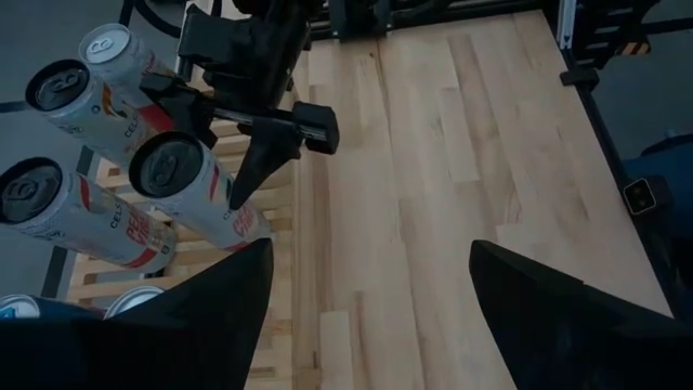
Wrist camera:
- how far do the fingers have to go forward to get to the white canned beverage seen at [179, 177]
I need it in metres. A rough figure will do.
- 0.13 m
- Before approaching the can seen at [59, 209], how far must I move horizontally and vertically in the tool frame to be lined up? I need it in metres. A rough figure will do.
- left: 0.21 m, down: 0.03 m
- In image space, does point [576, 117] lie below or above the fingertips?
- above
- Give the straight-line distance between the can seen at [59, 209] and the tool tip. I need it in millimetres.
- 249 mm
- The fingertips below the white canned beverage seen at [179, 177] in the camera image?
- yes
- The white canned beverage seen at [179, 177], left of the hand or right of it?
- left
